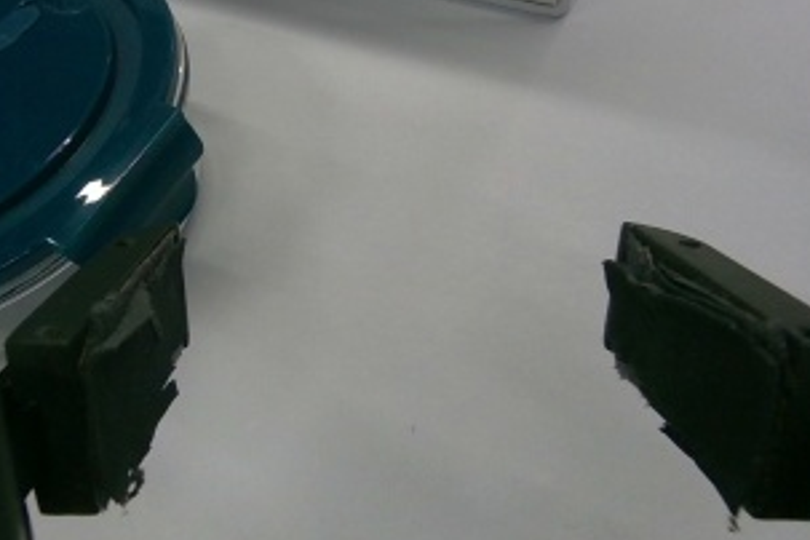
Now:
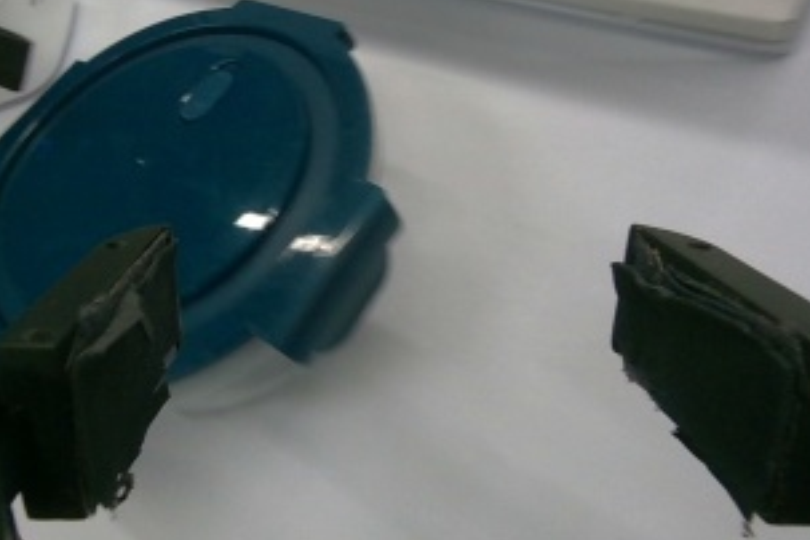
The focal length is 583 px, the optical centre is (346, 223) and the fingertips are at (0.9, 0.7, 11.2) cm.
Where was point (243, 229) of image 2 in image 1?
[41, 152]
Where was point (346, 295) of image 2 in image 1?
[150, 211]
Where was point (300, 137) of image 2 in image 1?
[105, 67]
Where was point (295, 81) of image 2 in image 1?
[103, 16]
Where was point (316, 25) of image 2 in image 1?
out of view
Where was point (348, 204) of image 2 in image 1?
[147, 125]
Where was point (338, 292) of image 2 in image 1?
[141, 207]
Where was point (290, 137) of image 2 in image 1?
[94, 67]
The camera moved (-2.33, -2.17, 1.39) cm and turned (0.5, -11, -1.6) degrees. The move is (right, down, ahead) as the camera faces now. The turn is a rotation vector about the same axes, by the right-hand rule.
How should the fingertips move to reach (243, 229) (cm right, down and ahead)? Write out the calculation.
Same point in image 1: (41, 152)
Lens distortion: small
Without the rotation = (41, 152) rotated by (-0.5, 11, 1.6) degrees = (174, 156)
Parallax in y = 156 - 229 = -73 px
Pixels from centre = 156 - 223 = -67 px
Depth = (focal length · move down - pixels from centre · move ahead) / parallax = (583 · (-2.17) - (-67) · 1.39) / (-73) = (-1265.11 - (-93.13)) / (-73) = -1171.98 / (-73) = 16.1 cm
Right of the camera = (x - centre x) · depth / focal length = (243 - 346) · 16.1 / 583 = -2.8 cm
Down from the camera = (y - centre y) · depth / focal length = (229 - 223) · 16.1 / 583 = 0.2 cm
Offset = (right, down, depth) - fingertips = (-2.8, 0.2, 16.1) - (0.9, 0.7, 11.2) = (-3.7, -0.5, 4.9) cm
Between the fingers? no
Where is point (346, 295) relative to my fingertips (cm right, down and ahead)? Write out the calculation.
Same point in image 1: (150, 211)
Lens distortion: small
Without the rotation = (150, 211) rotated by (-0.5, 11, 1.6) degrees = (269, 213)
Parallax in y = 213 - 295 = -82 px
Pixels from centre = 213 - 223 = -10 px
Depth = (focal length · move down - pixels from centre · move ahead) / parallax = (583 · (-2.17) - (-10) · 1.39) / (-82) = (-1265.11 - (-13.9)) / (-82) = -1251.21 / (-82) = 15.3 cm
Right of the camera = (x - centre x) · depth / focal length = (346 - 346) · 15.3 / 583 = 0.0 cm
Down from the camera = (y - centre y) · depth / focal length = (295 - 223) · 15.3 / 583 = 1.9 cm
Offset = (right, down, depth) - fingertips = (0.0, 1.9, 15.3) - (0.9, 0.7, 11.2) = (-0.9, 1.2, 4.1) cm
Between the fingers? no
